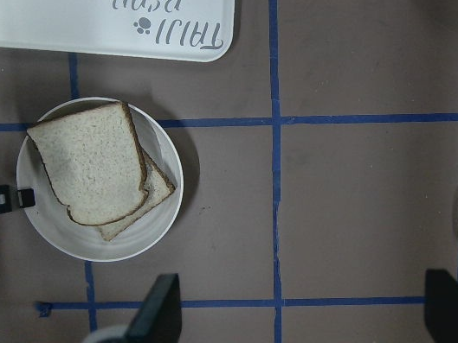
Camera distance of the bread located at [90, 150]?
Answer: approximately 45.7 centimetres
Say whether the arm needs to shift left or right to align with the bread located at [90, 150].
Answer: left
